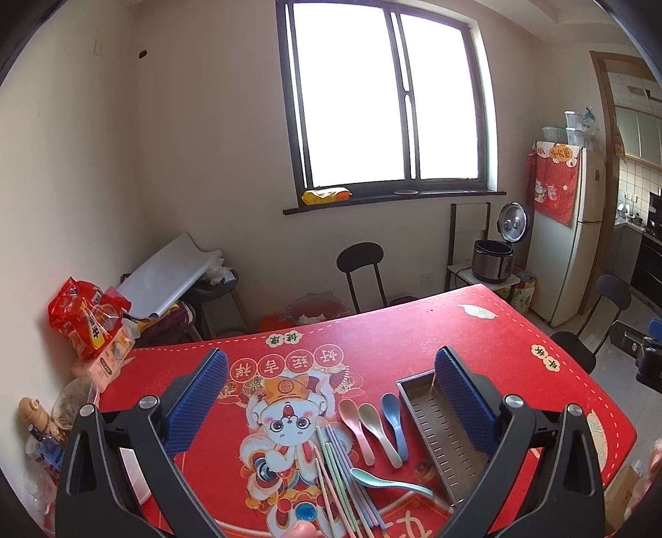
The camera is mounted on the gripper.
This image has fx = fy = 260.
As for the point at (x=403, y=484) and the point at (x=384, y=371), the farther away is the point at (x=384, y=371).
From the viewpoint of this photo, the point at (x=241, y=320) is 1.41 meters away.
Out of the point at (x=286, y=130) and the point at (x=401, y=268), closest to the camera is the point at (x=286, y=130).
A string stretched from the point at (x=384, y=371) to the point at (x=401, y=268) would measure 1.11 meters.
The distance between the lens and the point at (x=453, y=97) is 1.29 meters.
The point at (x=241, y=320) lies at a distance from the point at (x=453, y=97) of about 2.02 meters.
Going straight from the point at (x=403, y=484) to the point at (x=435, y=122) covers 1.80 meters.
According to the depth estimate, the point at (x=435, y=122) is 1.35 meters from the camera.
